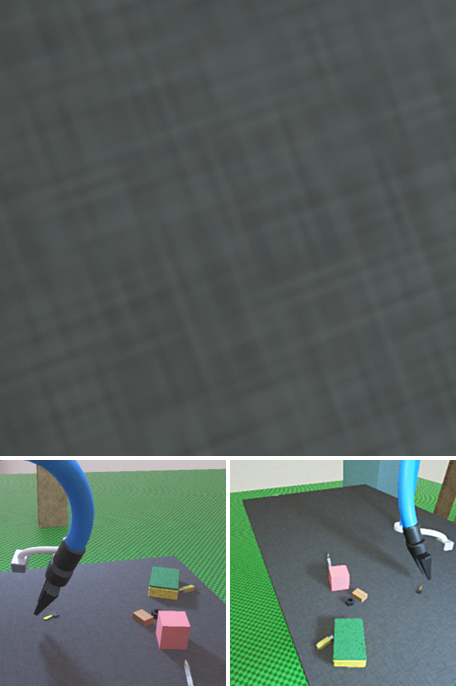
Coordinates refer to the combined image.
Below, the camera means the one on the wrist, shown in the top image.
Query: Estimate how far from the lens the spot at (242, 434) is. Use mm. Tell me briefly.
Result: The estimated depth of the spot at (242, 434) from the camera is 142 mm.
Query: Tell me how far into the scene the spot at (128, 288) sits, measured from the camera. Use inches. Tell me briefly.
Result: The estimated depth of the spot at (128, 288) from the camera is 5.6 in.
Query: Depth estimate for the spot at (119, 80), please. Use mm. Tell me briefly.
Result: From where the picture was taken, the spot at (119, 80) is about 142 mm away.
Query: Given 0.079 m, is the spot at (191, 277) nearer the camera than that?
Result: No.
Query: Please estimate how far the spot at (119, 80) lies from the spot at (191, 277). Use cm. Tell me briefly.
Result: The spot at (119, 80) and the spot at (191, 277) are 2.9 cm apart.
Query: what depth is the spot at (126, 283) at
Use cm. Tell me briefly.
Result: From the lens, the spot at (126, 283) is about 14.2 cm away.
